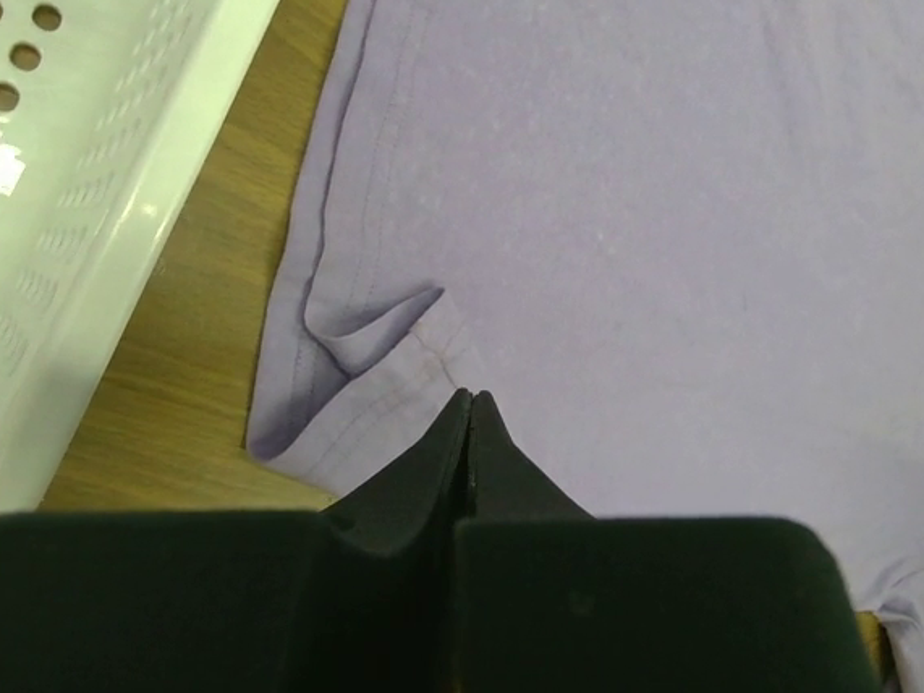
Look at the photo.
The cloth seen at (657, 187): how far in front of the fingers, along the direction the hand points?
15.5 cm
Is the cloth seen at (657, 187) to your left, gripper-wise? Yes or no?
no
